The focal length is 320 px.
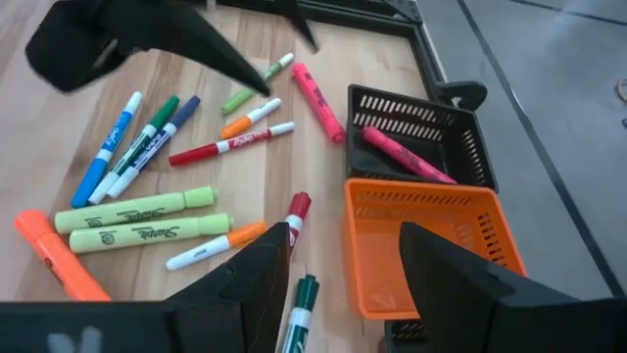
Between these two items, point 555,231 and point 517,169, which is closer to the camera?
point 555,231

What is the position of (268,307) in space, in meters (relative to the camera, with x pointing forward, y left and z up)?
(0.076, 0.011, -0.031)

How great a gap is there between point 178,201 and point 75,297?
0.316 feet

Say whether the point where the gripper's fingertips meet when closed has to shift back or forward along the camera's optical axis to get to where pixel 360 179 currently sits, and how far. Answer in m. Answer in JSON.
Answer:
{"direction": "forward", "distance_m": 0.166}

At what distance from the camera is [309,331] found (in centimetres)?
25.5

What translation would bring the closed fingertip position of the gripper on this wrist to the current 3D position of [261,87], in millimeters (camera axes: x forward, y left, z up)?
(84, 43, 73)

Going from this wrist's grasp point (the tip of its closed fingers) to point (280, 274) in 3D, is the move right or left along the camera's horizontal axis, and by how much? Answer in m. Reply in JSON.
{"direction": "left", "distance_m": 0.020}

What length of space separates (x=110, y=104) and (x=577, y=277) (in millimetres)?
1836

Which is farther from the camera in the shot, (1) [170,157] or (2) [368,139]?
(2) [368,139]

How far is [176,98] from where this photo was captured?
1.103 ft

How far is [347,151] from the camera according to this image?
307 millimetres

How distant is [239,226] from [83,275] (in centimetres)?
11.9

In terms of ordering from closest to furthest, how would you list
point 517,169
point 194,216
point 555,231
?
1. point 194,216
2. point 555,231
3. point 517,169

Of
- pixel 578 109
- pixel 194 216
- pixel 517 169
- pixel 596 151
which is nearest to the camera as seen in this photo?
pixel 194 216

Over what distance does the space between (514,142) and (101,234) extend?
6.813 ft

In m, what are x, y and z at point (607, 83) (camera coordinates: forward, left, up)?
(2.444, -2.279, 0.728)

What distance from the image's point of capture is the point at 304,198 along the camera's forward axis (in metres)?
0.299

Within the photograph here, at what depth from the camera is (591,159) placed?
1904mm

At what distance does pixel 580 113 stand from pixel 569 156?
1.671 ft

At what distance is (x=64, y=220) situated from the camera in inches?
9.53

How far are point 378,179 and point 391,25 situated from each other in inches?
12.60

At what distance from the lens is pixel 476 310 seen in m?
0.064

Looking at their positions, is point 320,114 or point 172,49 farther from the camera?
point 320,114

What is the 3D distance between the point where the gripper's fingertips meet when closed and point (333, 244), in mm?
195

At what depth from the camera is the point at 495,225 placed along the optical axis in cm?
29.3

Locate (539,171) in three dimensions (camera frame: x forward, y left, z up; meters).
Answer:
(1.736, -1.240, 0.036)

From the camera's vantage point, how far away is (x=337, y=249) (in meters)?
0.297
